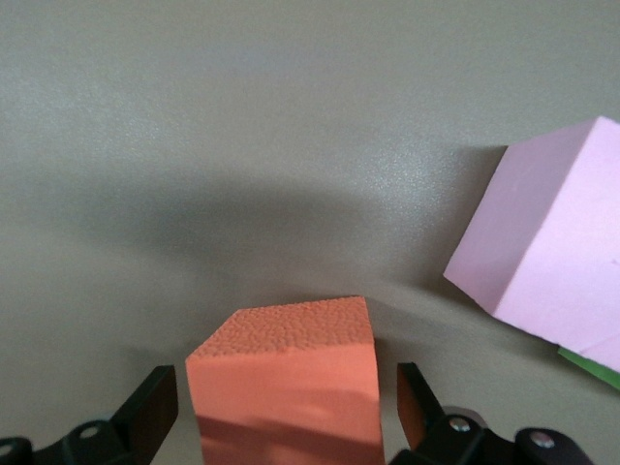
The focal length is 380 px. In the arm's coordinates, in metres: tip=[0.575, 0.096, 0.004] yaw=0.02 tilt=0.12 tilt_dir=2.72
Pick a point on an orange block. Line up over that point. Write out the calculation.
Orange block: pixel (286, 364)
Where the gripper would land: (287, 370)
Offset right in the image ~ 0.010 m
Offset up in the image ~ 0.026 m
Image right, in the arm's axes = (cos(yaw), sin(yaw)) = (cos(0.02), sin(0.02)) = (1.000, 0.020)
Image up, in the arm's axes = (-sin(yaw), cos(yaw)) = (-0.020, 1.000)
Move = offset right * image right + offset up * image up = 0.010 * (1.000, 0.020) + 0.026 * (-0.020, 1.000) = (0.009, 0.026) m
Goal = tip + move = (0.575, 0.096) + (0.009, 0.026) = (0.584, 0.122) m
Distance to move = sqrt(0.009**2 + 0.026**2) = 0.028 m
Already lined up (within 0.02 m)? 0.028 >= 0.02, so no
